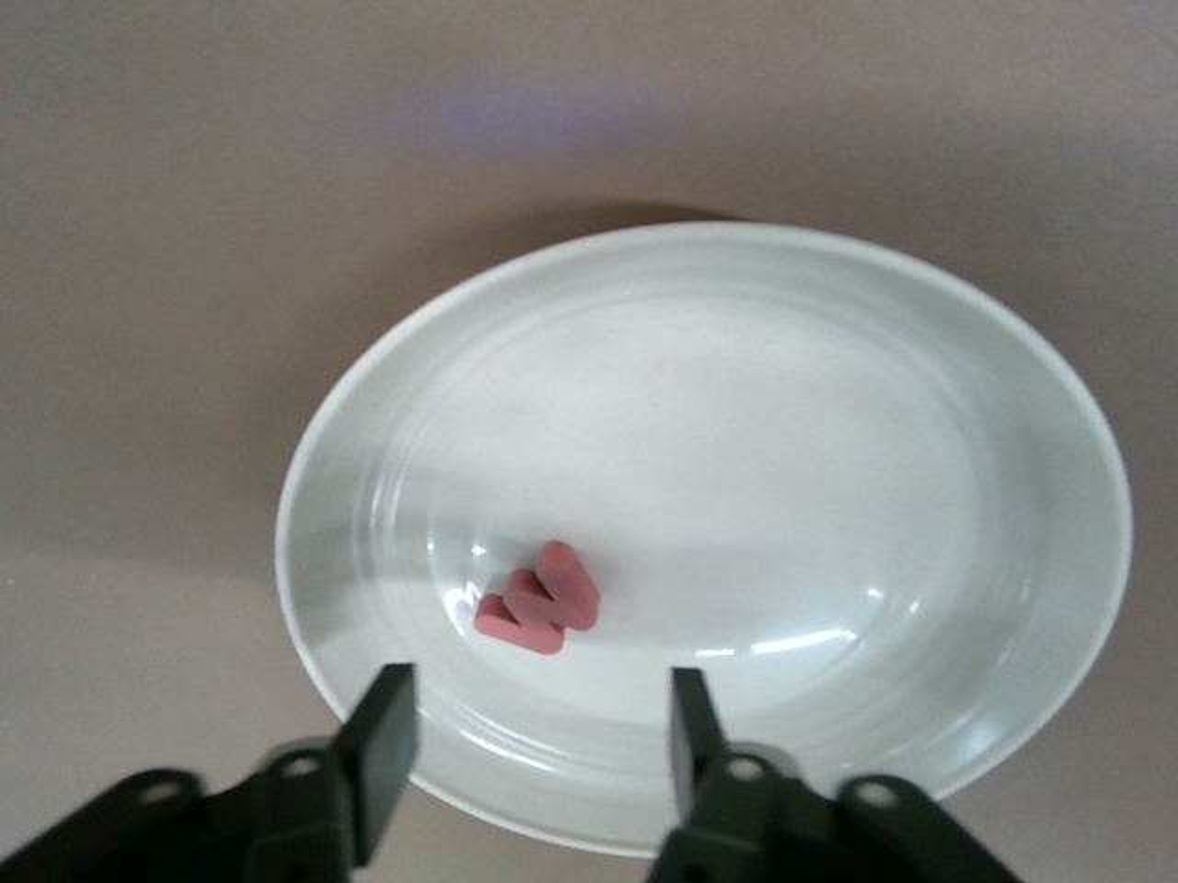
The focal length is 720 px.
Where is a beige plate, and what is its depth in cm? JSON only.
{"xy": [739, 424], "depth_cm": 16.5}
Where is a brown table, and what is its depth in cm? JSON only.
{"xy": [168, 221], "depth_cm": 15.1}
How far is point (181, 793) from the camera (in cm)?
10.6
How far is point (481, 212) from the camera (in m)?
0.148
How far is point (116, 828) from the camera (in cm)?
9.9
